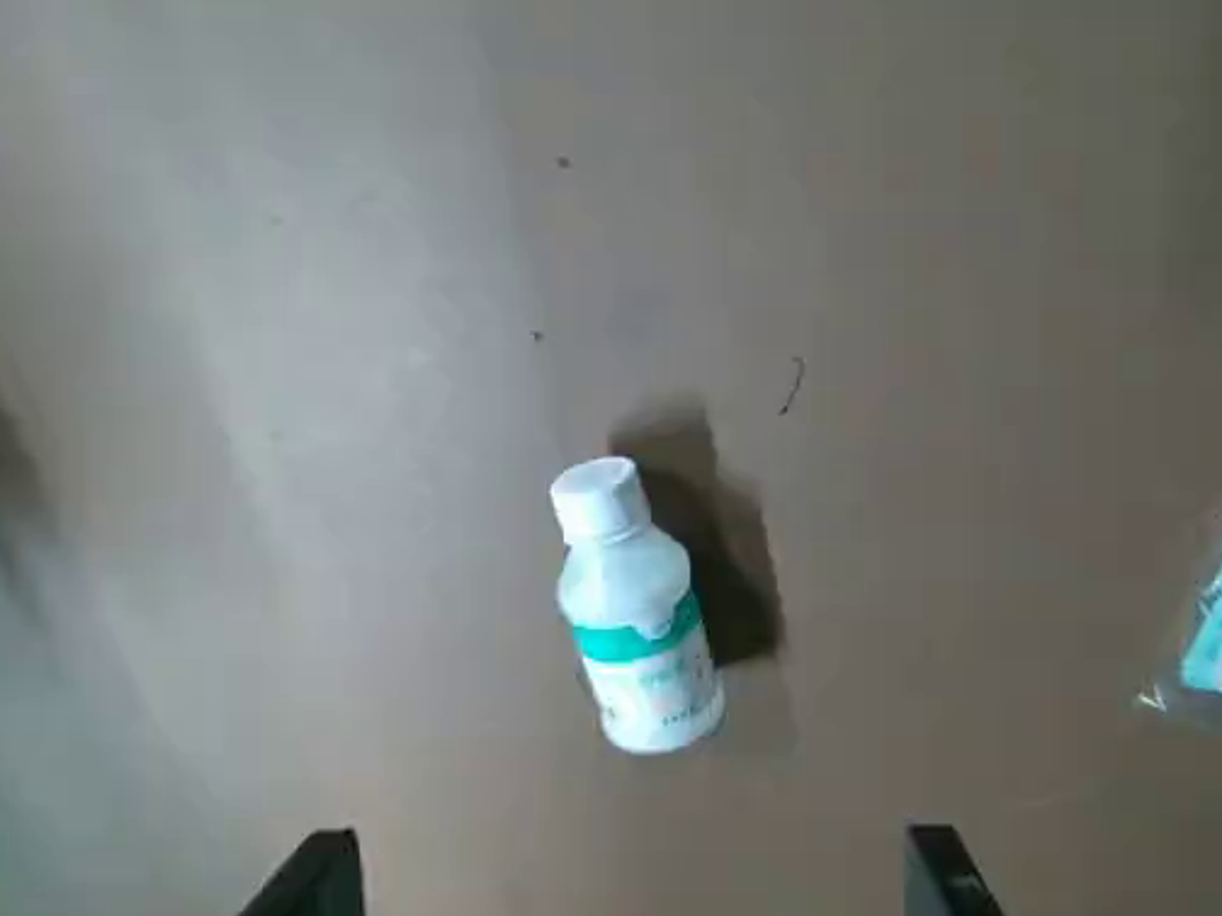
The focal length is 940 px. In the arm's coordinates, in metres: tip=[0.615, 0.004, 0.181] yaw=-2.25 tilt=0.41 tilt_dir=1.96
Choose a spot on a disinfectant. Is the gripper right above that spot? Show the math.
Disinfectant: pixel (635, 611)
Where the gripper would land: (778, 431)
Offset right in the picture ~ -0.039 m
Offset up in the picture ~ -0.050 m
Picture right, in the arm's axes = (cos(yaw), sin(yaw)) = (cos(-2.25), sin(-2.25)) = (-0.628, -0.778)
Picture up, in the arm's axes = (-sin(yaw), cos(yaw)) = (0.778, -0.628)
Move = offset right * picture right + offset up * picture up = -0.039 * (-0.628, -0.778) + (-0.050) * (0.778, -0.628) = (-0.014, 0.062) m
New position = tip + move = (0.615, 0.004) + (-0.014, 0.062) = (0.601, 0.066) m
Distance to move = sqrt((-0.014)**2 + 0.062**2) = 0.064 m
Lined up (within 0.02 m)? 0.064 >= 0.02, so no
